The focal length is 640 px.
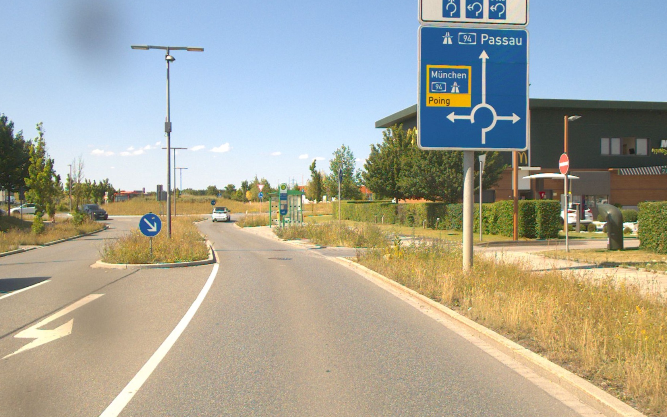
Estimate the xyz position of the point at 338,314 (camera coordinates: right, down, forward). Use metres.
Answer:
(0.07, 1.48, 9.39)

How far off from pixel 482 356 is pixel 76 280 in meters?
9.88

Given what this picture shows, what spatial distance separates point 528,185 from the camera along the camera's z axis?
5333cm

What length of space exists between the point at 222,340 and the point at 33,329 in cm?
253

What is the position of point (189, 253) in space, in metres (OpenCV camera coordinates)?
(-3.91, 1.17, 17.34)

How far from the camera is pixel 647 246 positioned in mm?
19834

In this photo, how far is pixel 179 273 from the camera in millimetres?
15137

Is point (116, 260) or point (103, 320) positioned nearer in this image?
point (103, 320)

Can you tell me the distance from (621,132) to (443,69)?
1841 inches

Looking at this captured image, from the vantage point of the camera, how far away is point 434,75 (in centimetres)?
1406

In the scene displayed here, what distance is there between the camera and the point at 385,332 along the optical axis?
824cm

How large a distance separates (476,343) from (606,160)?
52.2m

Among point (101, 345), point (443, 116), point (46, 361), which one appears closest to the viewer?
point (46, 361)

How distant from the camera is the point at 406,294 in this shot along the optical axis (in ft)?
38.8

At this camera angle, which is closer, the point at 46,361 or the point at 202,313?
the point at 46,361

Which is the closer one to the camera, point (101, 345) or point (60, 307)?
point (101, 345)

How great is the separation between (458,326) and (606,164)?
2020 inches

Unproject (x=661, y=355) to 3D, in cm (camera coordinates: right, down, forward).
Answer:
(315, 134, 622)

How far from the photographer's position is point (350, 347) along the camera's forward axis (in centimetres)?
727

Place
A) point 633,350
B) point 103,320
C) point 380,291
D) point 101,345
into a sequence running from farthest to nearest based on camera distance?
point 380,291
point 103,320
point 101,345
point 633,350

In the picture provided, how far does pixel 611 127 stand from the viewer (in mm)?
54884

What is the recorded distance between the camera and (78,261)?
19.6 meters

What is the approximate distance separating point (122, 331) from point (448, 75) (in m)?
9.02
